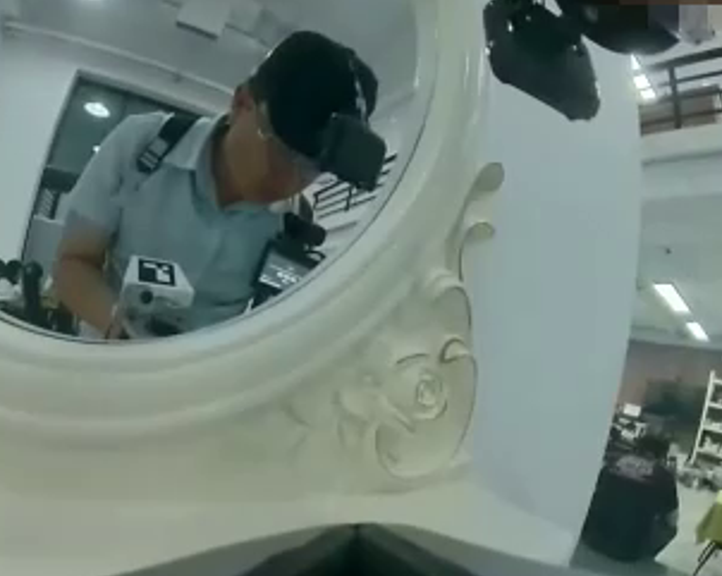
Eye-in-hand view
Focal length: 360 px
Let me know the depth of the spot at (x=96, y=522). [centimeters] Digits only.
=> 15.1
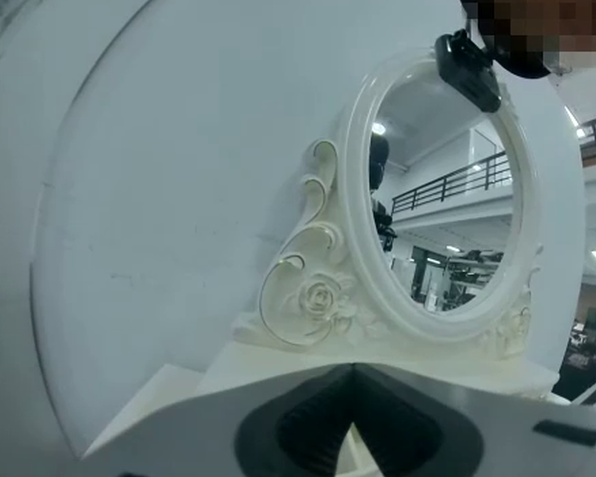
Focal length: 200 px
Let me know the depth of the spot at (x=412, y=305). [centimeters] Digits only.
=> 27.8
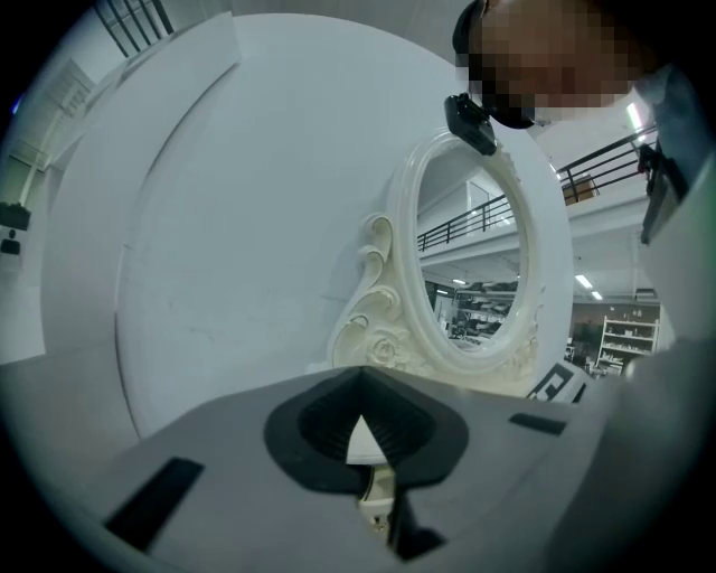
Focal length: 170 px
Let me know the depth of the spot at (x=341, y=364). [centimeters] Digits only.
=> 26.2
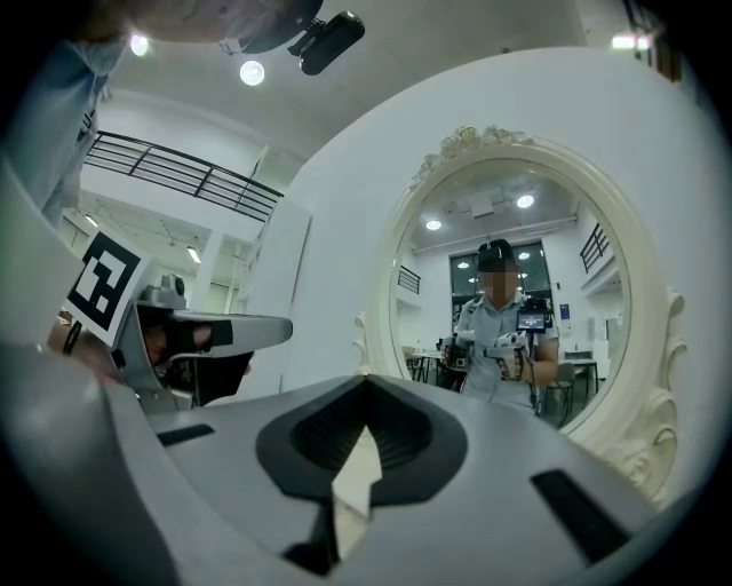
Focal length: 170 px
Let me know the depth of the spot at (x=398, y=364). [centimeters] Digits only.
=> 34.3
